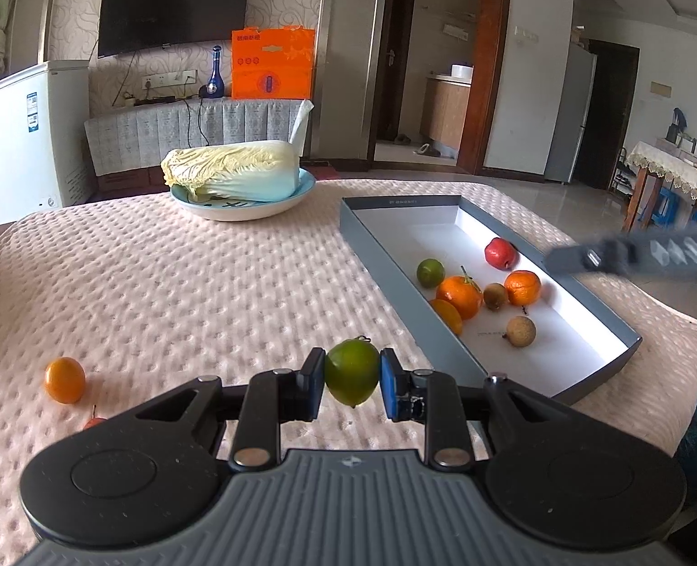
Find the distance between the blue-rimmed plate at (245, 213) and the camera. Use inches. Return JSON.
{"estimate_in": 14.6}

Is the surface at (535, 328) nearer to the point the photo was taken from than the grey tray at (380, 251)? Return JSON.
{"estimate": true}

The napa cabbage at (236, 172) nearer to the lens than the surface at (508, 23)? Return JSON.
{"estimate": true}

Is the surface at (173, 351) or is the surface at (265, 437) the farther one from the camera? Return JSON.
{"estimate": "surface at (173, 351)"}

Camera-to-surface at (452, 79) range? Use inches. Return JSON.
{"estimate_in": 106.6}

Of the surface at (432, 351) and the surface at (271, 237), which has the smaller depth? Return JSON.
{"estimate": "surface at (432, 351)"}

